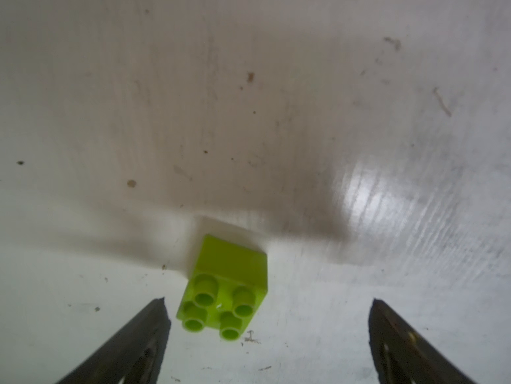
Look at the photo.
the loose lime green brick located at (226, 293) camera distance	0.090 meters
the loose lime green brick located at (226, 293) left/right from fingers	0.017 meters to the left
